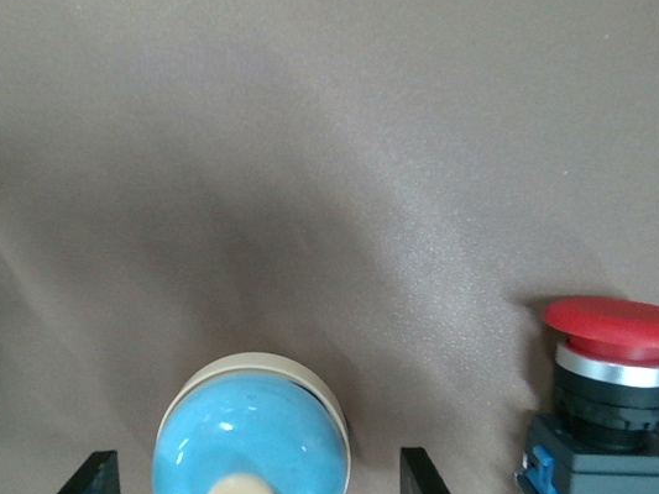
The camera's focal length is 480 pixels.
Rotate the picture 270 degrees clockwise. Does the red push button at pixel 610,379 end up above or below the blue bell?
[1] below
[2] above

[2] above

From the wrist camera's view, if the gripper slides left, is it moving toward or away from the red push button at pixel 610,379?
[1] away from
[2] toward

[1] away from

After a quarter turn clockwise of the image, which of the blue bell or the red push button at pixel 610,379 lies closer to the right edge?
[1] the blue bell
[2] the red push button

[2] the red push button

